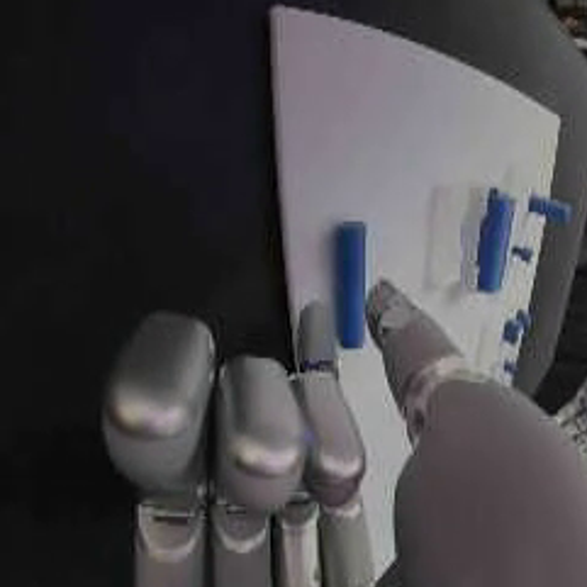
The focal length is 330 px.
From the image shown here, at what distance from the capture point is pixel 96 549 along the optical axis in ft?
0.40

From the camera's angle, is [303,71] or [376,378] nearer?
[303,71]

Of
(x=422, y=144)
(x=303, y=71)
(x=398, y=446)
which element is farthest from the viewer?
(x=398, y=446)

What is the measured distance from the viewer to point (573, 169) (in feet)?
1.24

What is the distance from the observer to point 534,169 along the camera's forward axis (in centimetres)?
27.2

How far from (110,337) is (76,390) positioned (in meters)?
0.02

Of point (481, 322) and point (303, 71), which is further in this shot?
point (481, 322)

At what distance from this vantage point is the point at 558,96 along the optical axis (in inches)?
11.44

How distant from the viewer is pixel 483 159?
212mm

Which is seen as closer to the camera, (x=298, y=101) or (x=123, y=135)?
(x=123, y=135)

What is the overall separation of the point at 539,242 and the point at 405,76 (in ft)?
1.00

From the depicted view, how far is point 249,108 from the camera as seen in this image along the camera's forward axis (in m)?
0.12

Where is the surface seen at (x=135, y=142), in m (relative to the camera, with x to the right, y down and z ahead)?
(-0.054, -0.043, 0.106)

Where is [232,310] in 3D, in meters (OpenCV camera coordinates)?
(-0.026, 0.005, 0.141)

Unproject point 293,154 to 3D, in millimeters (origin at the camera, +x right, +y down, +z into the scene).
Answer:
(-1, -46, 136)

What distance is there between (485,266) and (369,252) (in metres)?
0.10

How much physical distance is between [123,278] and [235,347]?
54mm

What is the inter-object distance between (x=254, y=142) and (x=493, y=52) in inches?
7.91

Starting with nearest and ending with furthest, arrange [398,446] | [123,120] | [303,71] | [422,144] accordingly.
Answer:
[123,120]
[303,71]
[422,144]
[398,446]

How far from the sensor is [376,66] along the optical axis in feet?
0.48

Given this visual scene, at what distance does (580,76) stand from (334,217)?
469mm

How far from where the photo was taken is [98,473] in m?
0.12

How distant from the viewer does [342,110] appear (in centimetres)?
14.3
